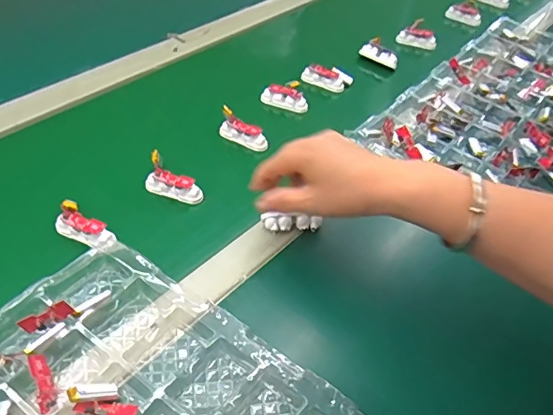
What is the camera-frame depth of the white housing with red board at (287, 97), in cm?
61.3
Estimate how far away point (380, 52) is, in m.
0.687
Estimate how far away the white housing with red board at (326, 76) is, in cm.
65.8
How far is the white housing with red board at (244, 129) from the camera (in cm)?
56.0
